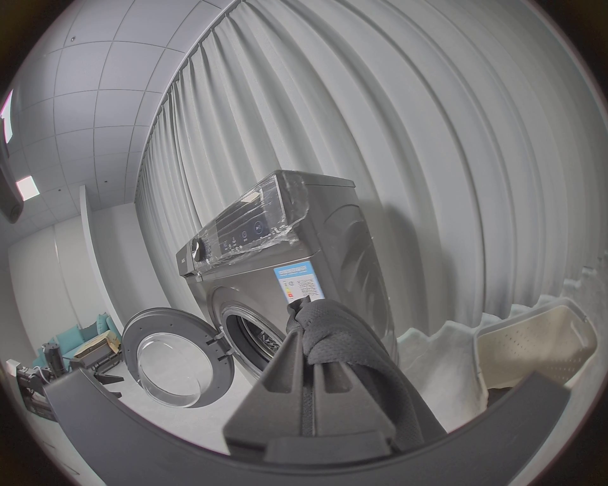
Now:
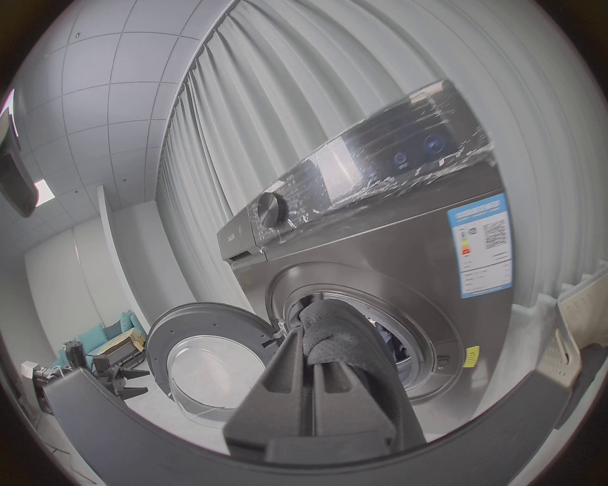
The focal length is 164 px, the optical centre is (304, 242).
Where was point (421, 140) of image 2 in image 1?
[252, 225]
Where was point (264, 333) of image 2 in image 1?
[207, 334]
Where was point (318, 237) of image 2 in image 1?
[221, 272]
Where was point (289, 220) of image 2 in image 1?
[206, 259]
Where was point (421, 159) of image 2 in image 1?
[252, 238]
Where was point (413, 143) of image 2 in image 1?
[249, 227]
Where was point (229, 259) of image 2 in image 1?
[183, 276]
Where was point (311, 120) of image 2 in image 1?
[267, 148]
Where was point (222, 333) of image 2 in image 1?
[176, 331]
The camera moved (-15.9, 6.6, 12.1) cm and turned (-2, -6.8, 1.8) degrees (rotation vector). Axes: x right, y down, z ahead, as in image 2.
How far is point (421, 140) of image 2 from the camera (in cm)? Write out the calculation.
Match in image 1: (252, 225)
Lens distortion: too large to triangulate
Depth ≈ 11.9 cm
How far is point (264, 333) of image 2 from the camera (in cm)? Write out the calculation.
Match in image 1: (207, 334)
Lens distortion: too large to triangulate
Depth ≈ 39.4 cm
